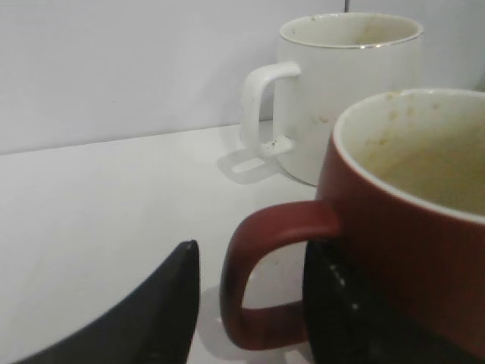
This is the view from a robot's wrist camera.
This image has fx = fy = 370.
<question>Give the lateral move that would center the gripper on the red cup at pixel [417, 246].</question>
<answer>4 cm to the right.</answer>
